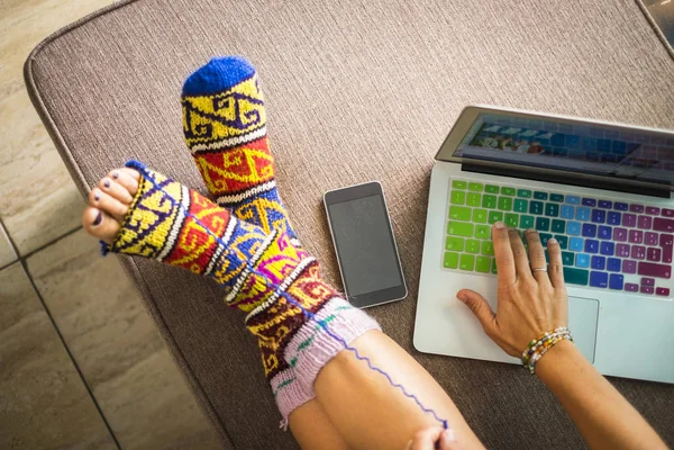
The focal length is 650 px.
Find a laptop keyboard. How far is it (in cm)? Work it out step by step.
Pixel: (575, 228)
Edges: (449, 215), (672, 253)
Apparent size = sqrt((672 - 449)**2 + (253 - 215)**2) = 226 px
Physical size ~ 26.3 cm
Distance = focal length * physical size / apparent size = 650 * 26.3 / 226 = 75.6 cm
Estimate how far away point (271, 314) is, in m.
0.729
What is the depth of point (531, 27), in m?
0.799
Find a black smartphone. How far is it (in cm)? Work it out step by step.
Pixel: (365, 244)
Edges: (349, 186), (380, 304)
Apparent size = sqrt((380 - 349)**2 + (304 - 186)**2) = 122 px
Physical size ~ 14.3 cm
Distance = focal length * physical size / apparent size = 650 * 14.3 / 122 = 76.2 cm
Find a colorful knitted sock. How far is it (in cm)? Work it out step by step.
Pixel: (247, 280)
Edges: (128, 165), (335, 354)
Apparent size = sqrt((335 - 128)**2 + (354 - 165)**2) = 280 px
Physical size ~ 31.4 cm
Distance = focal length * physical size / apparent size = 650 * 31.4 / 280 = 72.9 cm
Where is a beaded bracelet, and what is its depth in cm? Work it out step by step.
Pixel: (543, 347)
Edges: (522, 363), (566, 327)
Apparent size = sqrt((566 - 522)**2 + (363 - 327)**2) = 57 px
Physical size ~ 6.2 cm
Distance = focal length * physical size / apparent size = 650 * 6.2 / 57 = 70.7 cm
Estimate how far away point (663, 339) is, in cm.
74.9
